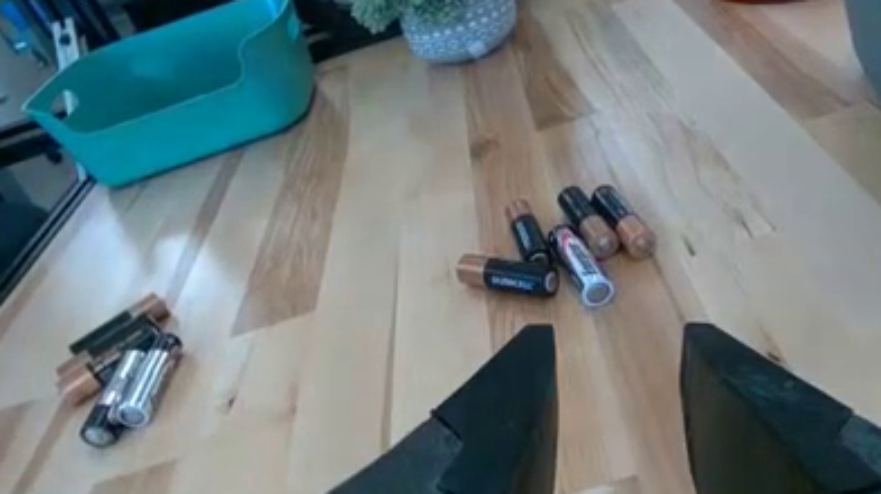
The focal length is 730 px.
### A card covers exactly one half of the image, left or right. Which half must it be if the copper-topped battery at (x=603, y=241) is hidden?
right

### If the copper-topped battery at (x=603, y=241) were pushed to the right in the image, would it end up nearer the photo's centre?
no

